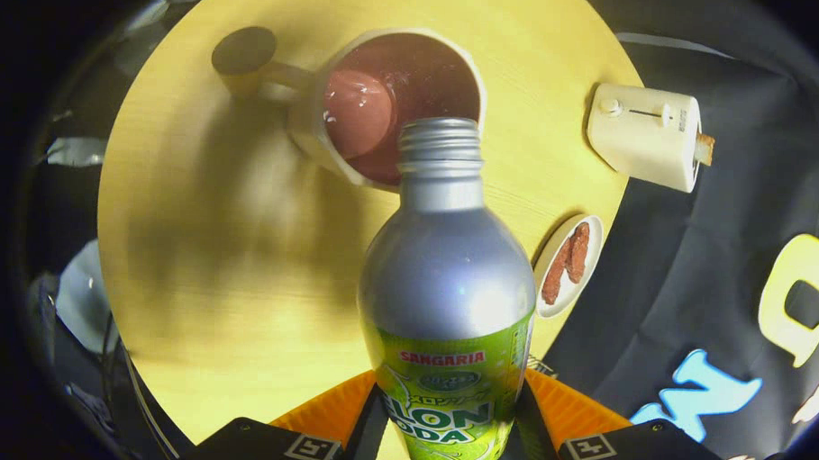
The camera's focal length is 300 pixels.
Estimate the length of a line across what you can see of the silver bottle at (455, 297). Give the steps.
Physical span ≈ 5.7 cm
Endpoints: (359, 297), (536, 297)
Apparent span = 536 - 359 = 177 px
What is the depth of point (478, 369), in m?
0.088
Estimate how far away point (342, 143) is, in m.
0.213
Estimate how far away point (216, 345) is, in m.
0.222
